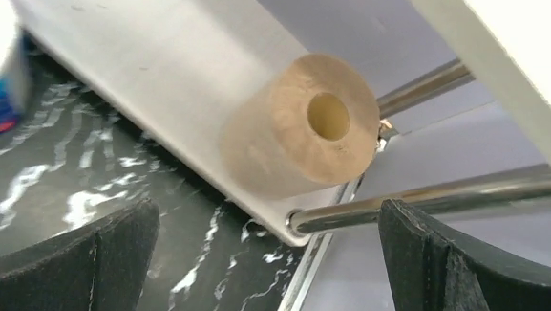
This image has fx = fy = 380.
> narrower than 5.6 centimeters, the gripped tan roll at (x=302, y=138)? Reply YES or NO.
NO.
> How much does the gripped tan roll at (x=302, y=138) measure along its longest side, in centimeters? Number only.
14.5
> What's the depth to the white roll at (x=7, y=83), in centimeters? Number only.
27.6
